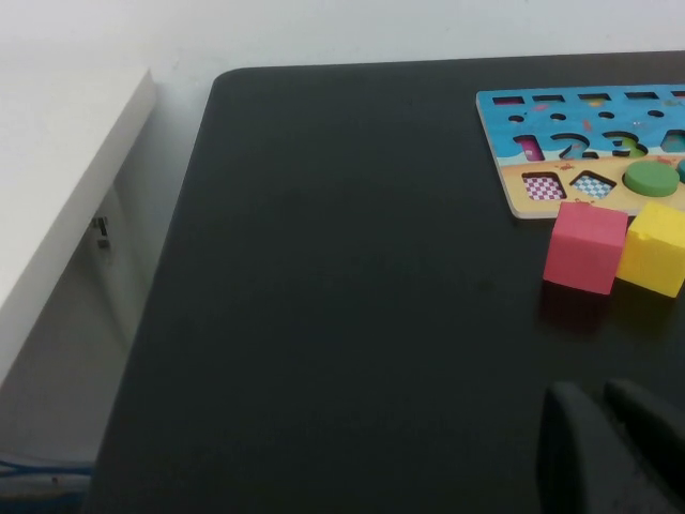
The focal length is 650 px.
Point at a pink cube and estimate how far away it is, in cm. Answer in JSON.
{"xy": [583, 246], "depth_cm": 38.3}
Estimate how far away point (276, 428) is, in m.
0.323
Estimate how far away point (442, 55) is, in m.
0.667
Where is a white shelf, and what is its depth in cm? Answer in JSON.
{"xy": [55, 182], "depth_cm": 47.8}
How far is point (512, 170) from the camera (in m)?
0.502
